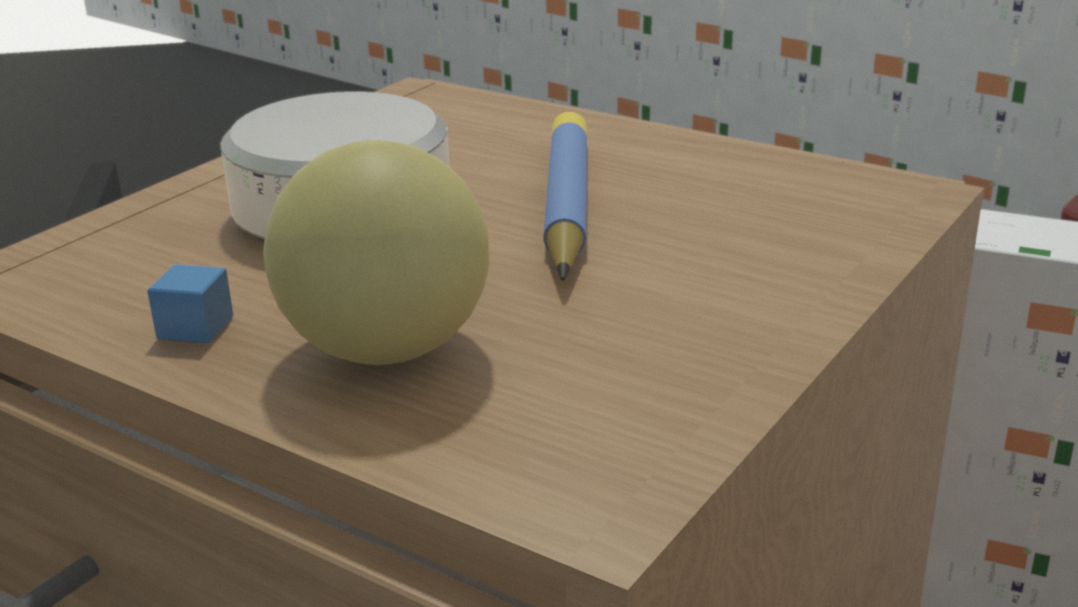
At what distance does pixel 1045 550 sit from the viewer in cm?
71.4

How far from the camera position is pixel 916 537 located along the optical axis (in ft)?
1.780

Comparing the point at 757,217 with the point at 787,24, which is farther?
the point at 787,24

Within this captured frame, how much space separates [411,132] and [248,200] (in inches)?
2.52

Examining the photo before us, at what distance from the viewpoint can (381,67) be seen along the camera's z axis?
13.990 ft

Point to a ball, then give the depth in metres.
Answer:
[376, 252], 0.339 metres

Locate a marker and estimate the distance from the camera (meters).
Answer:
(566, 191), 0.457 meters

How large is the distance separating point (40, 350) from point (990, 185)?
2.946m

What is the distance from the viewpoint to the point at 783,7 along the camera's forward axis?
3.211m

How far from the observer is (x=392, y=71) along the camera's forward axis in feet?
13.906

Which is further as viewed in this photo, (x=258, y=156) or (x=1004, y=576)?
(x=1004, y=576)

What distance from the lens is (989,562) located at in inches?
28.82

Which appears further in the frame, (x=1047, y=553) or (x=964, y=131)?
(x=964, y=131)

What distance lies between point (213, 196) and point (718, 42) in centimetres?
301.4

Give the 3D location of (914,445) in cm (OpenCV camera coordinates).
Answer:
(14.9, 5.6, 49.5)

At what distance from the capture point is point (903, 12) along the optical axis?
3014 mm

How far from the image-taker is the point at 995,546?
2.381 feet

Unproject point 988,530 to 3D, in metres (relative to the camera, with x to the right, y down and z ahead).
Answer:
(0.261, 0.132, 0.723)

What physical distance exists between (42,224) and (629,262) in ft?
10.594
